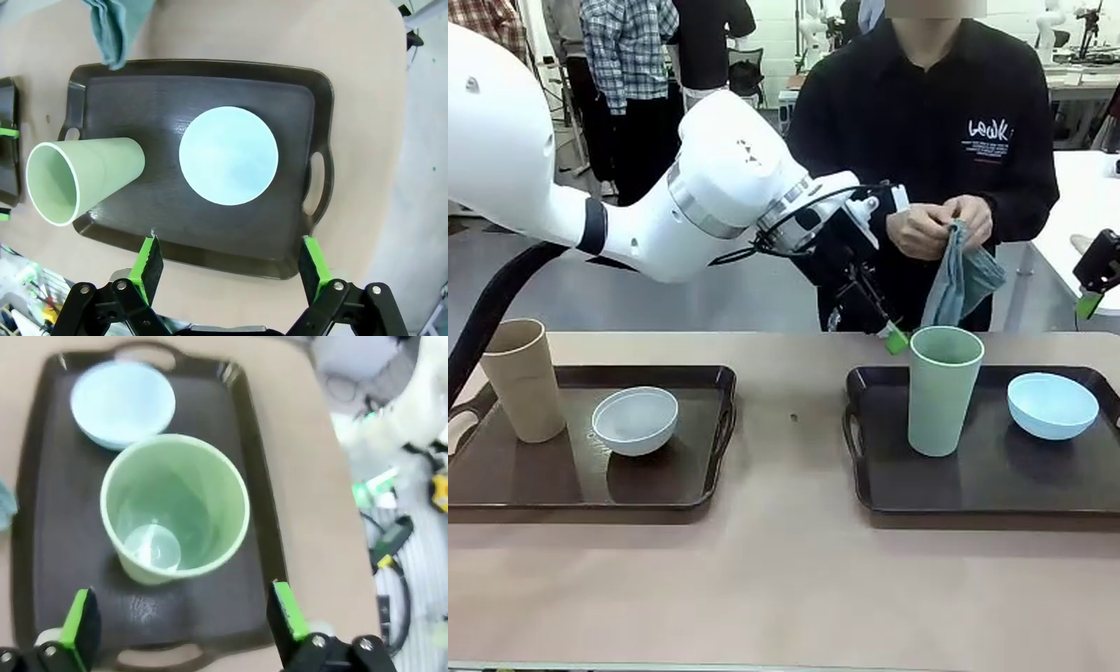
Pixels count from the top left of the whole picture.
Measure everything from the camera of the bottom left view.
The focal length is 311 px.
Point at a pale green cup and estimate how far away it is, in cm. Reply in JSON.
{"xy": [175, 509], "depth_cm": 29.6}
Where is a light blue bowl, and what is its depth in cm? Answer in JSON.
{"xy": [123, 402], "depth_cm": 35.3}
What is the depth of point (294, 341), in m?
1.98
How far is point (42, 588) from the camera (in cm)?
28.1
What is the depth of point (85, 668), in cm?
10.2
